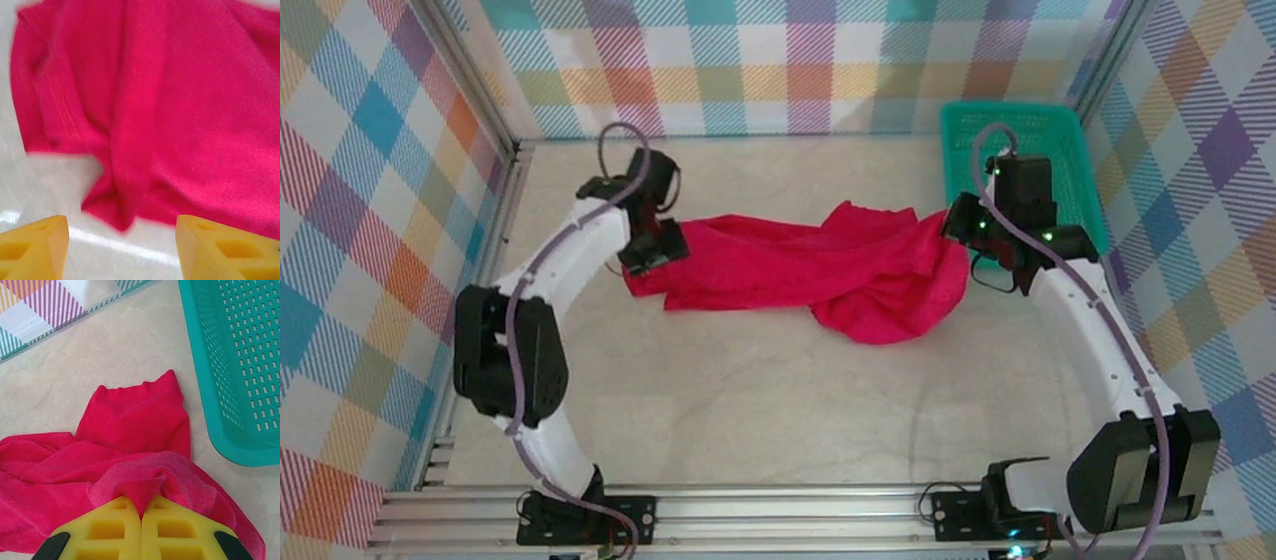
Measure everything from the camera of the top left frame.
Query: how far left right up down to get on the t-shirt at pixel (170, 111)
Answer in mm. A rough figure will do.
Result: Right by 37 mm, up by 17 mm.
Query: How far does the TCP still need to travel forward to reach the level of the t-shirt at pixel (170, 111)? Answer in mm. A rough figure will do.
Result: About 97 mm.
